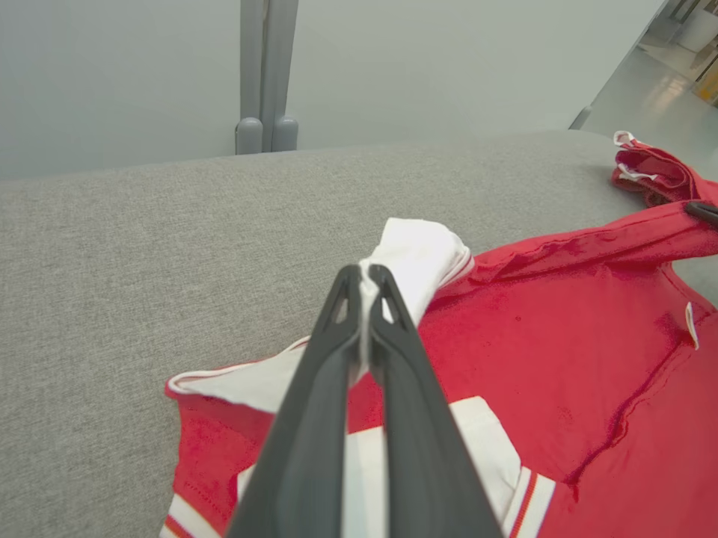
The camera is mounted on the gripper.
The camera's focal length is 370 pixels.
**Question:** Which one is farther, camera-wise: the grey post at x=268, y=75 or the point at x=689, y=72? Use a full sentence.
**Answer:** Checking the grey post at x=268, y=75 against the point at x=689, y=72, the farther from the camera turns out to be the point at x=689, y=72.

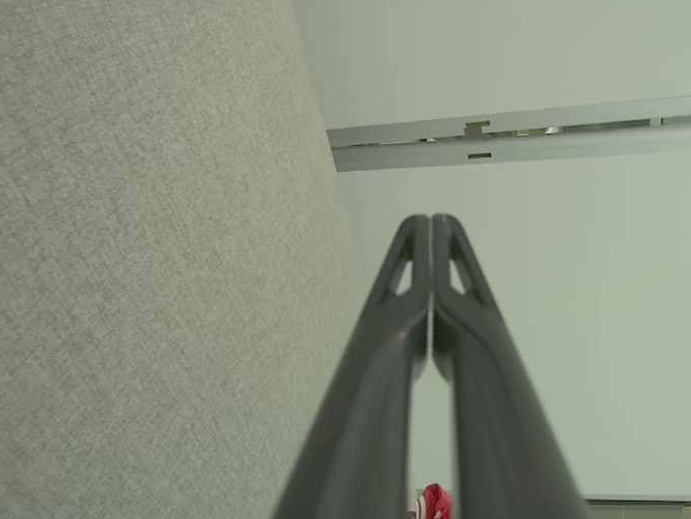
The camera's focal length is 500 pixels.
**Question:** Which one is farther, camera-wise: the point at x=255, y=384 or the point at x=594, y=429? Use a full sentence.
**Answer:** Checking the point at x=255, y=384 against the point at x=594, y=429, the farther from the camera turns out to be the point at x=594, y=429.

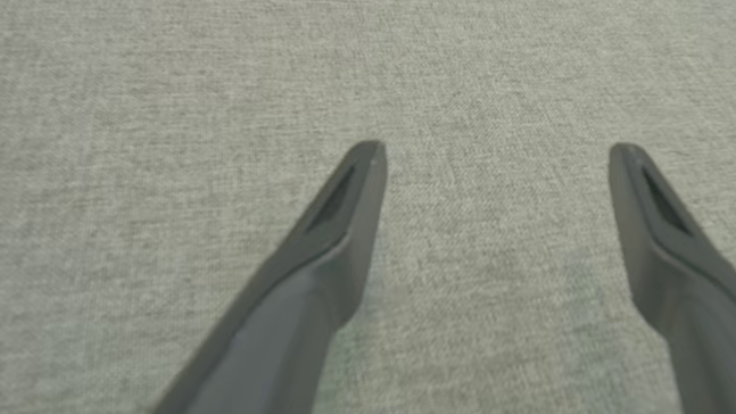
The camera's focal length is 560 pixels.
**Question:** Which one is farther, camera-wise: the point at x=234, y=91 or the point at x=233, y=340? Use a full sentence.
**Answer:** Checking the point at x=234, y=91 against the point at x=233, y=340, the farther from the camera turns out to be the point at x=234, y=91.

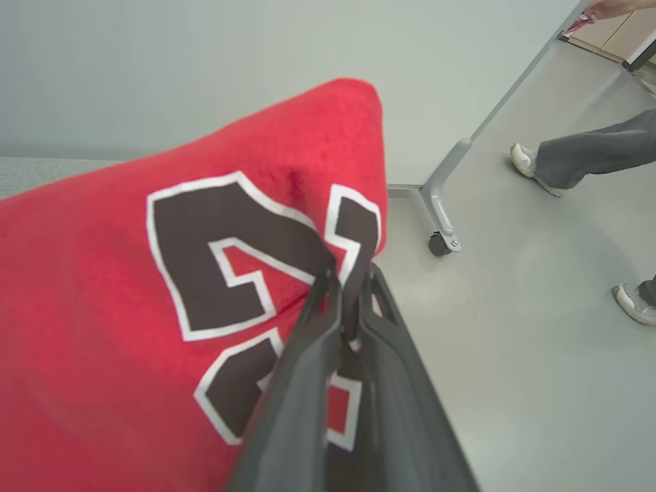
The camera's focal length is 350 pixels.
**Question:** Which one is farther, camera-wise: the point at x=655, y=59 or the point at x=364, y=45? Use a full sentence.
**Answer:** Checking the point at x=655, y=59 against the point at x=364, y=45, the farther from the camera turns out to be the point at x=655, y=59.

